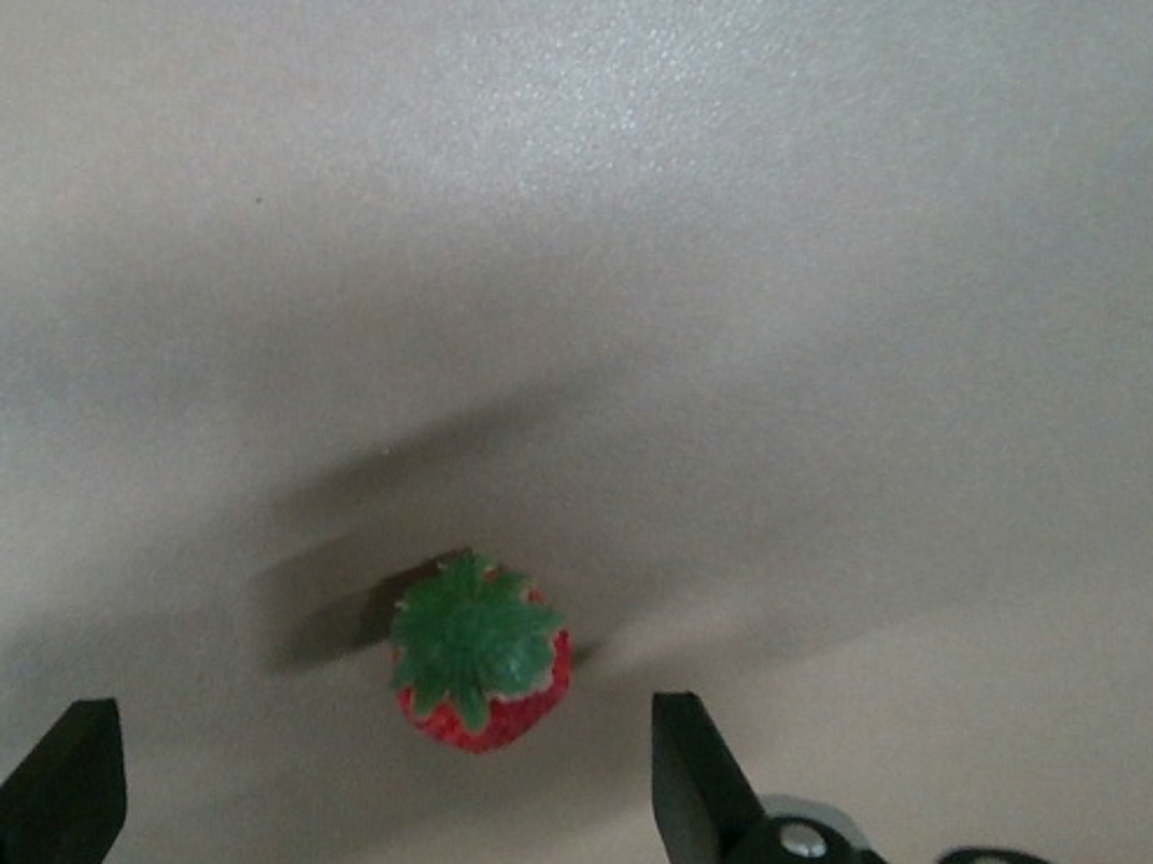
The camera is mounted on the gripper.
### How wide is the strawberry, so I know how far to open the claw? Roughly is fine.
3 centimeters

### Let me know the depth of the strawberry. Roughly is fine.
15 centimeters

